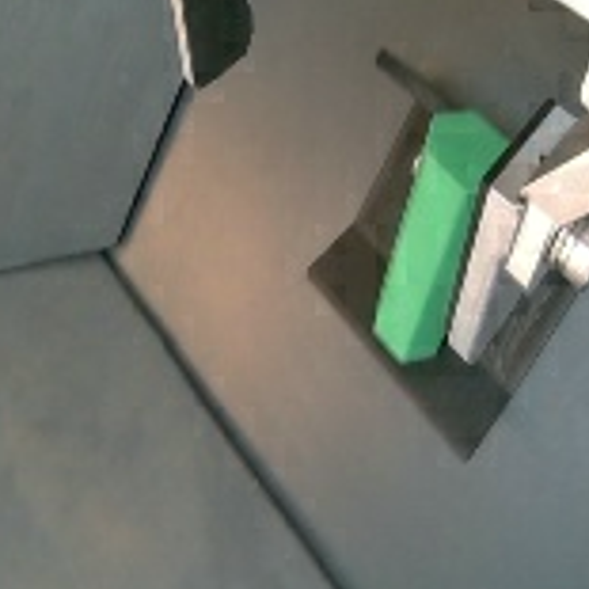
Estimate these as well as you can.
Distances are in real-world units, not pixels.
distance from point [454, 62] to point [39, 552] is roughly 13.7 inches
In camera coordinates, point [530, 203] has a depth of 3.9 inches.
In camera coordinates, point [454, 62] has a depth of 13.2 inches.
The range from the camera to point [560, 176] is 3.7 inches.
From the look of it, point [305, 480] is 15.8 inches from the camera.
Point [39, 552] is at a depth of 15.4 inches.
